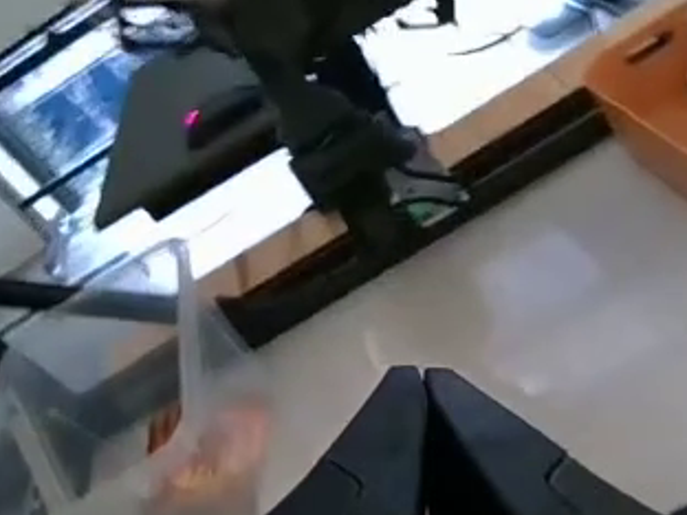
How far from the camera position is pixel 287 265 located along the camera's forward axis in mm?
741

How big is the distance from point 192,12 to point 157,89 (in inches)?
39.85

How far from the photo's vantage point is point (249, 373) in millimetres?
647

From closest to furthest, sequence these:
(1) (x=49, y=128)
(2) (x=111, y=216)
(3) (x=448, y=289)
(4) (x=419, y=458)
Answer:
(4) (x=419, y=458) → (3) (x=448, y=289) → (2) (x=111, y=216) → (1) (x=49, y=128)

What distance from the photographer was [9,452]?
567 mm

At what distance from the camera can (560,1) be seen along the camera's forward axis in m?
2.753

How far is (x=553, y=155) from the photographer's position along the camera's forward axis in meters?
0.668

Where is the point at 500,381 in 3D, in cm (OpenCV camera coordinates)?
(11.5, 9.0, 51.4)

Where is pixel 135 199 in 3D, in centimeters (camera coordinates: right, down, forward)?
(-28.2, -7.9, 97.9)

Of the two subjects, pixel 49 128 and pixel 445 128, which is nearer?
pixel 445 128

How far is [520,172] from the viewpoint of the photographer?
0.669m

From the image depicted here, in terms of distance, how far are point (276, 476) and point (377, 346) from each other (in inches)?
5.38

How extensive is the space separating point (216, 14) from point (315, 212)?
0.488 metres

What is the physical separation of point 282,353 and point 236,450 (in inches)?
4.59

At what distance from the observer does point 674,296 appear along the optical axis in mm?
491

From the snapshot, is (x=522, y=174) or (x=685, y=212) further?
(x=522, y=174)

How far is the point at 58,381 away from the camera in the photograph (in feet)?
2.197

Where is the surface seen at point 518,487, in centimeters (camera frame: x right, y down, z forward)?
(1.7, 2.2, 6.7)

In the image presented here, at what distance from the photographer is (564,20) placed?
8.595 feet

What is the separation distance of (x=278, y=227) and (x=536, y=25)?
218.4cm

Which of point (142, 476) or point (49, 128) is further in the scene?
point (49, 128)

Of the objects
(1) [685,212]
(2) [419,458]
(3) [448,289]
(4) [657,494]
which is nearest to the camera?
(2) [419,458]

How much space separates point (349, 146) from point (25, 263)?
319.3 cm
